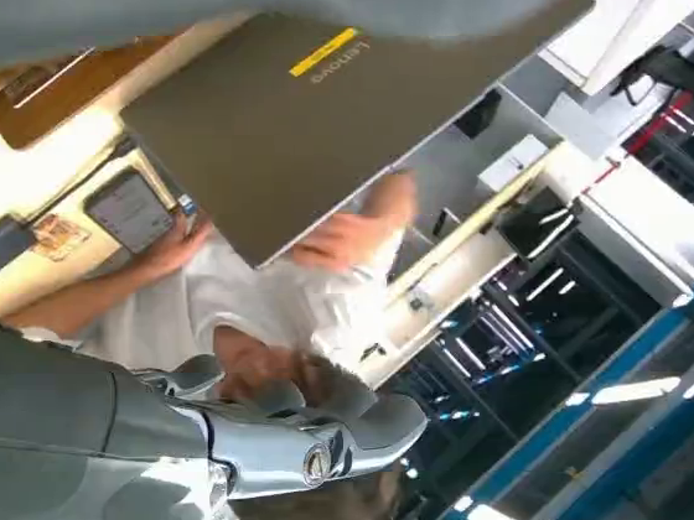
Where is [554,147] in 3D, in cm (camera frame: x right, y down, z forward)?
(94.2, -51.6, 257.7)

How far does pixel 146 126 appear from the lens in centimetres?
47.1

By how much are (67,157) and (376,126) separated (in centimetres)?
31.0

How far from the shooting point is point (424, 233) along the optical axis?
2.64 m

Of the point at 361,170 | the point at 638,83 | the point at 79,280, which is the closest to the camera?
the point at 361,170

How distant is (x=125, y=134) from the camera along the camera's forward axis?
1.767ft

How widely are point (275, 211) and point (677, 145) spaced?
5.55m

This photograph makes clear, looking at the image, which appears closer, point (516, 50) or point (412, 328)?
point (516, 50)

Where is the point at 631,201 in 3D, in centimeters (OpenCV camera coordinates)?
(246.9, -51.7, 499.0)

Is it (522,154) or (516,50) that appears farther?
(522,154)

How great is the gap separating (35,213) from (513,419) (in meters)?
5.52

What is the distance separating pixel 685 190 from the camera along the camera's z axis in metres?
4.98

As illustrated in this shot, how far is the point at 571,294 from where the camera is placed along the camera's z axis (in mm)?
5671

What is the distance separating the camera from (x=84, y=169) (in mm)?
531

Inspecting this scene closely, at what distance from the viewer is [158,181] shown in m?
0.63

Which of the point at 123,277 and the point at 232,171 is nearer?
the point at 232,171

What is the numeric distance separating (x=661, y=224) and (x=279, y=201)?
17.336 ft

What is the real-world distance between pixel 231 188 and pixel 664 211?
5329 mm

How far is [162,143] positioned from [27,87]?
204 mm

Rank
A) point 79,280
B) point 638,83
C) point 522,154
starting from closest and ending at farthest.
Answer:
1. point 79,280
2. point 522,154
3. point 638,83

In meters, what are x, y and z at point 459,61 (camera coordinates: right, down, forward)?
(0.087, -0.158, 0.436)

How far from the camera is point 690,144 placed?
5001 millimetres

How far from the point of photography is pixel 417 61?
0.45 m
